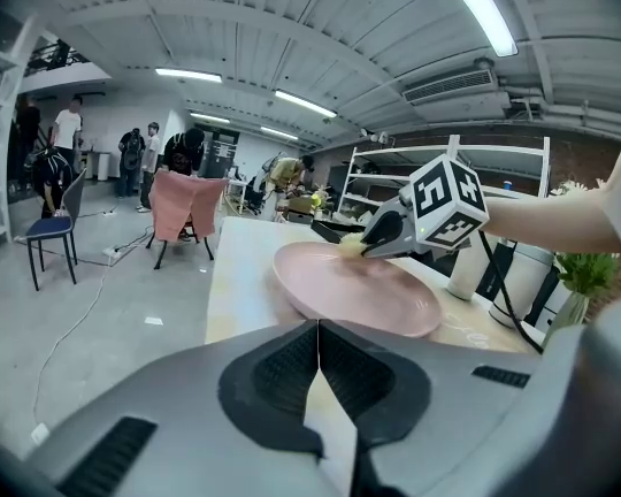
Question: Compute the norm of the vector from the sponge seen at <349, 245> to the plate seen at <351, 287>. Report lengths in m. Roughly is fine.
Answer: roughly 0.07 m

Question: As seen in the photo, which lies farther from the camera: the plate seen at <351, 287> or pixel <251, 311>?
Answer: the plate seen at <351, 287>

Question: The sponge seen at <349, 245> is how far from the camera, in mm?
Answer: roughly 300 mm

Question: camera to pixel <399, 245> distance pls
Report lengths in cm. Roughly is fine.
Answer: roughly 24 cm

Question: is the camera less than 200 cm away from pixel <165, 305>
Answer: yes

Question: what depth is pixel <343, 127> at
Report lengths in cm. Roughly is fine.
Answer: roughly 368 cm

